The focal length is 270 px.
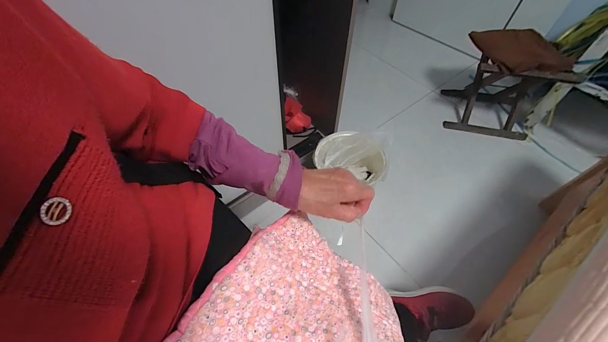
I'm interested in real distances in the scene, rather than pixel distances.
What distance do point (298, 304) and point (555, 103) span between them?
1338mm

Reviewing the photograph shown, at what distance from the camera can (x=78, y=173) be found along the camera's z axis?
0.509ft

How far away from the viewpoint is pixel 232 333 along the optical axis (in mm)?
247

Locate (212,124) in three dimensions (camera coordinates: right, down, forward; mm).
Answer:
(-103, -52, 305)

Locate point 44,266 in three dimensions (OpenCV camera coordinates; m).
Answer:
(-0.131, 0.049, 0.137)

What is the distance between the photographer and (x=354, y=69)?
1.751 metres

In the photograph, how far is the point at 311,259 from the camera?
359 mm

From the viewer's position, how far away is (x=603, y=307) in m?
0.339

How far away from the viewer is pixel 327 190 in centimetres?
31.7

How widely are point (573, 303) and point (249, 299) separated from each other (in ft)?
1.427

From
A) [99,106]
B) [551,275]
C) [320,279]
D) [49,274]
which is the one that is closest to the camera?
[49,274]

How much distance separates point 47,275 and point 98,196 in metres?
0.048

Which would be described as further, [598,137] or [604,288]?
[598,137]

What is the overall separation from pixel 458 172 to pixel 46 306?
1.278m

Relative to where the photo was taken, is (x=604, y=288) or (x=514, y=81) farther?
(x=514, y=81)

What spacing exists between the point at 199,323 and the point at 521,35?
1.437 meters

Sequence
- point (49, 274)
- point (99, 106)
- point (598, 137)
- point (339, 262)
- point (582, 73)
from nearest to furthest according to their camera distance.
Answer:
point (49, 274), point (99, 106), point (339, 262), point (582, 73), point (598, 137)

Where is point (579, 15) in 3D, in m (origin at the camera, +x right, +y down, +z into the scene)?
(1.276, -0.719, 1.259)

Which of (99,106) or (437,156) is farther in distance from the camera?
(437,156)

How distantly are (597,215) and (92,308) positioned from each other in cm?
80.4

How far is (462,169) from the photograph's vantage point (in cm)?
114.4

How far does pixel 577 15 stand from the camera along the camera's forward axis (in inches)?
49.69

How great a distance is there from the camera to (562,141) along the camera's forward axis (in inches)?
45.64
